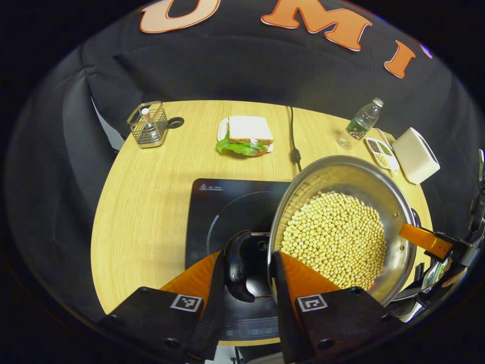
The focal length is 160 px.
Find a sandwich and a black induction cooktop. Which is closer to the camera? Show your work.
Sandwich: at (247, 140), depth ≈ 35.3 cm
Black induction cooktop: at (234, 204), depth ≈ 26.0 cm
Compare the depths: 26.0 < 35.3
Answer: black induction cooktop
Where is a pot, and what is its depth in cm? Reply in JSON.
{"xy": [341, 174], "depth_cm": 22.6}
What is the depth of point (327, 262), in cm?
18.4
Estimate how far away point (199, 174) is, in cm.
34.1
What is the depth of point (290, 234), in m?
0.205
